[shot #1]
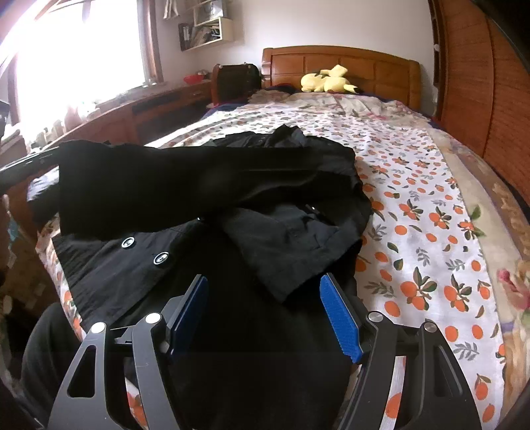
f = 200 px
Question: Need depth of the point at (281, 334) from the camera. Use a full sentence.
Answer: From the lens, the point at (281, 334) is about 5.8 in away.

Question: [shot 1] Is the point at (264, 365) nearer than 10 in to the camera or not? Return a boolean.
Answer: true

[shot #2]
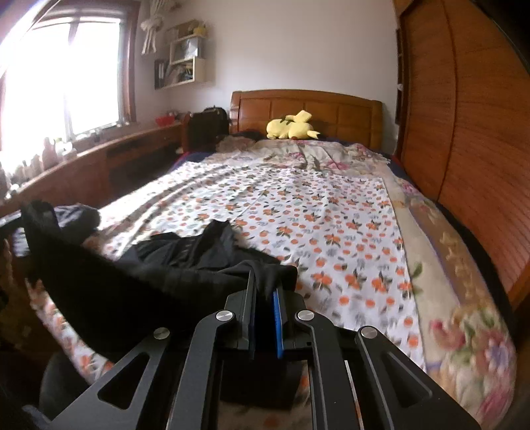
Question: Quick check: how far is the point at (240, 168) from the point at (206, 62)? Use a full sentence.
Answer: Going straight from the point at (240, 168) to the point at (206, 62) covers 66.9 in.

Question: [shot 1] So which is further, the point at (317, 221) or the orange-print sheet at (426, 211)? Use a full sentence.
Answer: Between the point at (317, 221) and the orange-print sheet at (426, 211), the one lying at greater depth is the orange-print sheet at (426, 211).

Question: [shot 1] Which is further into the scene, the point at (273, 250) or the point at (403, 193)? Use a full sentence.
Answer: Of the two, the point at (273, 250) and the point at (403, 193), the farther is the point at (403, 193).

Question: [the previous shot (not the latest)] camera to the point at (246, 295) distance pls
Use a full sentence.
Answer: The distance between the camera and the point at (246, 295) comes out to 7.0 in.

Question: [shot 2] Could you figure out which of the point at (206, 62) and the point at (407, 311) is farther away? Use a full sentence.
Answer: Of the two, the point at (206, 62) and the point at (407, 311), the farther is the point at (206, 62).

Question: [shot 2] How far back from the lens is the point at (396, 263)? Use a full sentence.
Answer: The estimated depth of the point at (396, 263) from the camera is 17.1 in.

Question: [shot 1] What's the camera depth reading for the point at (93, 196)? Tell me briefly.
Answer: The point at (93, 196) sits 5.7 in from the camera.

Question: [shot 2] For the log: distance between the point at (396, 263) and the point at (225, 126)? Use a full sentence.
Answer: Taking depth into account, the point at (396, 263) and the point at (225, 126) are 77.1 in apart.

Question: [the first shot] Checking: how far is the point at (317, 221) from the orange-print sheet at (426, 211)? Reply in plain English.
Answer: Straight-line distance, the point at (317, 221) to the orange-print sheet at (426, 211): 9.6 in.

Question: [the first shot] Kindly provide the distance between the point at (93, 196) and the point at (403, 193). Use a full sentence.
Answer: The point at (93, 196) and the point at (403, 193) sit about 19.0 in from each other.

